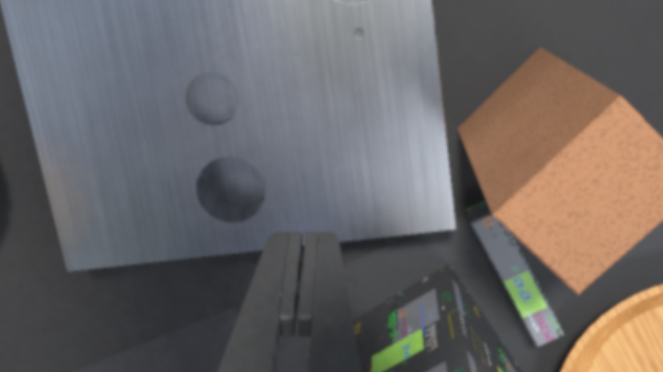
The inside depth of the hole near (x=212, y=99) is 0.7 centimetres.
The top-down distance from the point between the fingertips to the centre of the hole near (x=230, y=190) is 6.7 centimetres.
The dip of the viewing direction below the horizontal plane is 71°.
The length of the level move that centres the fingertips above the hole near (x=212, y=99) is 5.6 centimetres.
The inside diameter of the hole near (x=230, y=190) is 2.9 centimetres.
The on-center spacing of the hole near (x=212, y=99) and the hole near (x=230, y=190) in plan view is 3.9 centimetres.
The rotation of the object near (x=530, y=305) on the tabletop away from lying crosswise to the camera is 61°.
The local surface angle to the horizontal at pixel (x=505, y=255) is 0°.
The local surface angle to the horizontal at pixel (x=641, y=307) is 39°.
